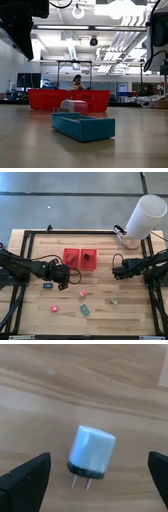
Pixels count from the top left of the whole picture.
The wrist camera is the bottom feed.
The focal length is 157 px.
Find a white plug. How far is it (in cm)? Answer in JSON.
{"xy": [91, 456], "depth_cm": 11.8}
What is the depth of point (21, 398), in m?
0.130
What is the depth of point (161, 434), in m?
0.160
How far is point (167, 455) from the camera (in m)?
0.163
